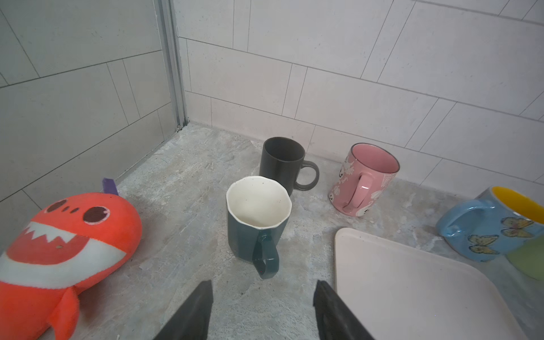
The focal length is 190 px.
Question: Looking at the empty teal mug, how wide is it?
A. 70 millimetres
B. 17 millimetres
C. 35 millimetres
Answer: A

